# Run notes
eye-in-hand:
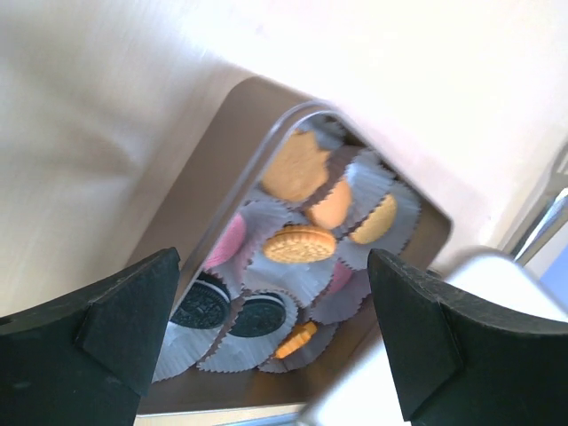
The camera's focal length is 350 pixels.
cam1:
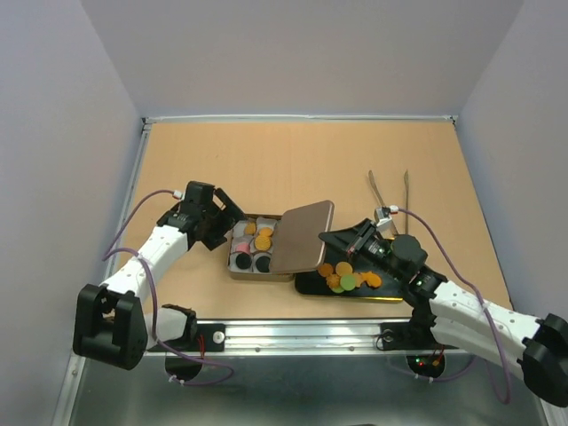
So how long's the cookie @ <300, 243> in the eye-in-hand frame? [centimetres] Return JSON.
{"answer_cm": 4.8}
